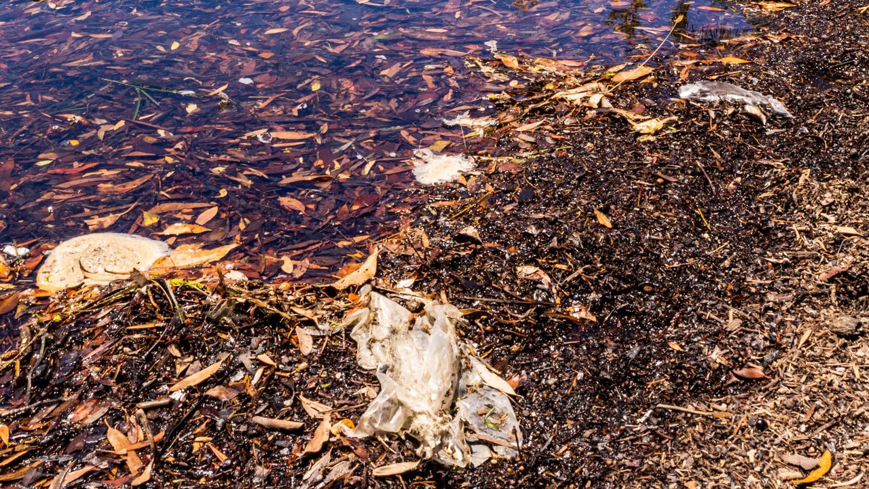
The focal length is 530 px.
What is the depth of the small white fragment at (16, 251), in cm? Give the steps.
Endpoints: (2, 249), (29, 252)
Physical span ≈ 19.2 cm
Apparent span = √((29 − 2)² + (252 − 249)²) = 27 px
Distance = focal length × physical span / apparent span = 530 × 19.2 / 27 = 376.9 cm
